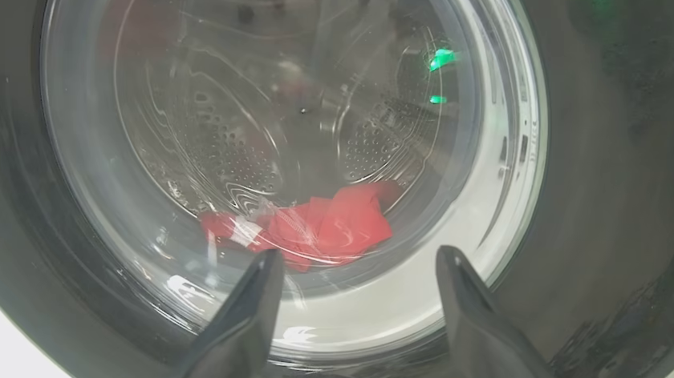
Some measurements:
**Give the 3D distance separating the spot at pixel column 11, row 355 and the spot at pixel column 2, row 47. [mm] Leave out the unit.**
274

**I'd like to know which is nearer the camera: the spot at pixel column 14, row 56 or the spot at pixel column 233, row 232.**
spot at pixel column 14, row 56

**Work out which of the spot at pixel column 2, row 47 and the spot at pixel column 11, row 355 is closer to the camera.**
spot at pixel column 2, row 47

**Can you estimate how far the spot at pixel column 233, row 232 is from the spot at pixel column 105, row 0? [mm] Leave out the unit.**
202

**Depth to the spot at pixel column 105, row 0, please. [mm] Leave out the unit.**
250

